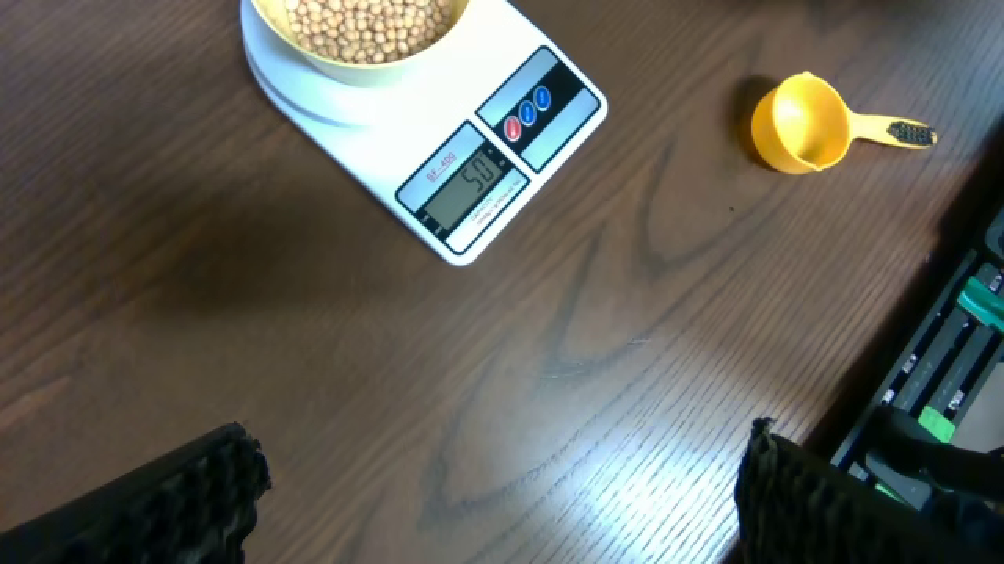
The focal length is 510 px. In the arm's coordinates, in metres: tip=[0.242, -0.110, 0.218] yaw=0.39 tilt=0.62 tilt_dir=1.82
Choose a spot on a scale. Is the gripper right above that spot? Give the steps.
Scale: pixel (451, 140)
Going straight down, the gripper lands at: (467, 394)
Error right in the picture ≈ -0.015 m
Error up in the picture ≈ 0.154 m
Picture right, in the arm's axes = (cos(yaw), sin(yaw)) = (cos(0.39), sin(0.39)) = (0.925, 0.380)
Picture up, in the arm's axes = (-sin(yaw), cos(yaw)) = (-0.380, 0.925)
Move = error right * picture right + error up * picture up = -0.015 * (0.925, 0.380) + 0.154 * (-0.380, 0.925) = (-0.072, 0.137) m
Target = tip + move = (0.242, -0.110) + (-0.072, 0.137) = (0.170, 0.027) m
Length of the move = sqrt((-0.072)^2 + 0.137^2) = 0.155 m
Lined up (within 0.02 m)? 0.155 >= 0.02, so no
